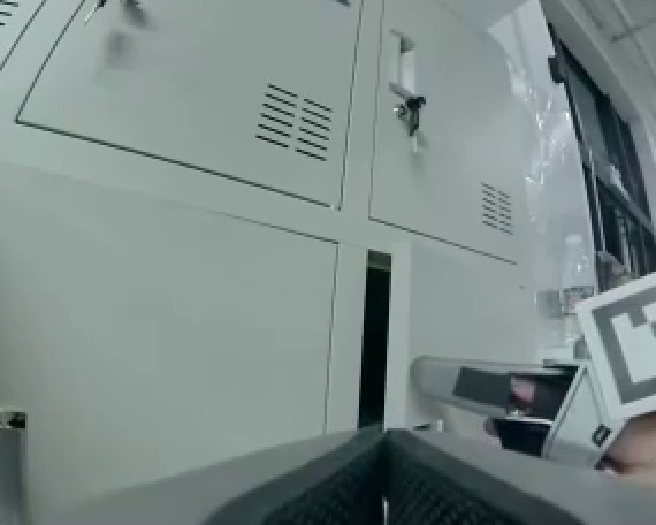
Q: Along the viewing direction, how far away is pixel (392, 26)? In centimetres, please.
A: 39.6 centimeters.
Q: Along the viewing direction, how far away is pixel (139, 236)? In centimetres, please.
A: 22.7 centimeters.
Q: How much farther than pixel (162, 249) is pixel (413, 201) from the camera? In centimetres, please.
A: 12.3 centimeters.
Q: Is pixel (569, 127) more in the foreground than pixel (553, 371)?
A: No.
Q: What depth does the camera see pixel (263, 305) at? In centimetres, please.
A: 26.0 centimeters.
